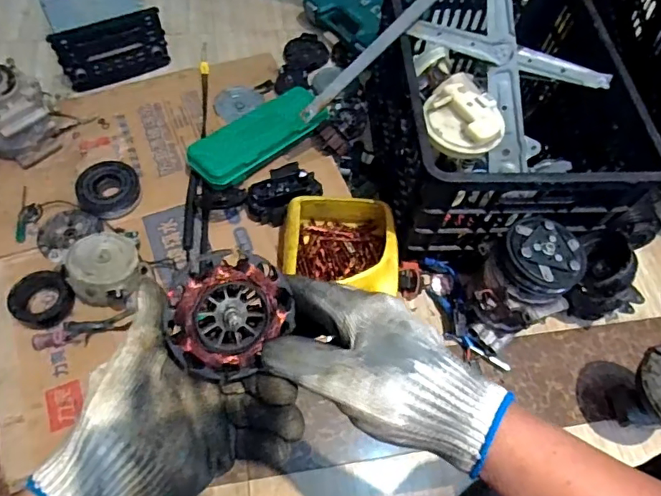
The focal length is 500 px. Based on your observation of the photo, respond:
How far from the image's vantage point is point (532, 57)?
74.2 centimetres

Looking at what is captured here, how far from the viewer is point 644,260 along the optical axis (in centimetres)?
92.8

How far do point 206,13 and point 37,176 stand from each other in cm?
57.1

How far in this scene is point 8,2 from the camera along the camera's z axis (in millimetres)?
1178

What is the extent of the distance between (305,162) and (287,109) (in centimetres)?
11.0

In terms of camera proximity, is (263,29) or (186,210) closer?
(186,210)

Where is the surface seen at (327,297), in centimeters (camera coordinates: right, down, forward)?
(-0.2, 3.0, 30.1)

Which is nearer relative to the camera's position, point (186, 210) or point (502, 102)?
point (502, 102)

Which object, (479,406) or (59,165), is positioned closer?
(479,406)

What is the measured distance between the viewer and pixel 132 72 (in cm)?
105.4

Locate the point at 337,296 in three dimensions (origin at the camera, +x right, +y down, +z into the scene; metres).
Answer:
(0.004, 0.029, 0.299)

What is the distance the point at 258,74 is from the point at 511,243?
2.215ft

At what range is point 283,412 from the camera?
300 millimetres

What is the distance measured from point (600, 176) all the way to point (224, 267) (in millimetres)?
566

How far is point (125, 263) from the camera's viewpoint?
77.6 centimetres

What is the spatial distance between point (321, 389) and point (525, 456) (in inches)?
4.35

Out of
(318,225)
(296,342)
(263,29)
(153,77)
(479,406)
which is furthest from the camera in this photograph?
(263,29)

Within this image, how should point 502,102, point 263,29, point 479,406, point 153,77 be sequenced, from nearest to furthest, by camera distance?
1. point 479,406
2. point 502,102
3. point 153,77
4. point 263,29

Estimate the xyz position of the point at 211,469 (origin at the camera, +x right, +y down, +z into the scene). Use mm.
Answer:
(-75, 141, 315)

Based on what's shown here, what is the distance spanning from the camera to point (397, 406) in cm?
26.2

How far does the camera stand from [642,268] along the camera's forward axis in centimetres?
92.8

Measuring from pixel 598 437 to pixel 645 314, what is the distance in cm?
25.0

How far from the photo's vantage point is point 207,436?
316 millimetres
